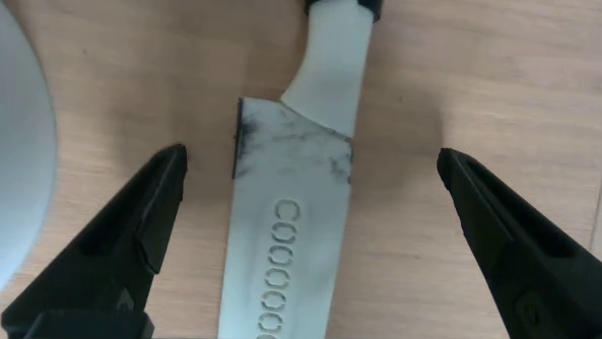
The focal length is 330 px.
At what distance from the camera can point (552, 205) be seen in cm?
14.3

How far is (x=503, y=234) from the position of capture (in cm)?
8.8

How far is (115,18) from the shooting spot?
125mm

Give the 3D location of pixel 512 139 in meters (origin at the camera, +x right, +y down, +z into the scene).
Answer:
(0.088, -0.012, 0.141)

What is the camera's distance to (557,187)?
143 mm

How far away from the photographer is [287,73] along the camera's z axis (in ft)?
0.434

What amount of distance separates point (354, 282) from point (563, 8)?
14.5 cm

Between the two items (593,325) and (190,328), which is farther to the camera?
(190,328)

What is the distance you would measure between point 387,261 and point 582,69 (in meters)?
0.116

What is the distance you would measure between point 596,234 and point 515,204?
0.282ft

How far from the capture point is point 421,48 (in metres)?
0.137

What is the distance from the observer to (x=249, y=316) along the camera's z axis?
13.4cm

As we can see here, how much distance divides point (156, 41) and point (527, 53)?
0.152 m

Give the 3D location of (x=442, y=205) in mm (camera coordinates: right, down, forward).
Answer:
(58, 15, 138)

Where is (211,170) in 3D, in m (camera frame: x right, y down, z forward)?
(-0.036, 0.000, 0.133)

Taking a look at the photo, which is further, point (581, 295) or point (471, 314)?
point (471, 314)

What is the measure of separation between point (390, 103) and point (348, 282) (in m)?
0.075

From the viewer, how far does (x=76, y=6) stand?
0.405 feet

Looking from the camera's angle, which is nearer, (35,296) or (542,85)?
(35,296)

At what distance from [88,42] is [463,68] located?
14.9cm

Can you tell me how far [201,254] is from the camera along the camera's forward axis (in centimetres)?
14.0
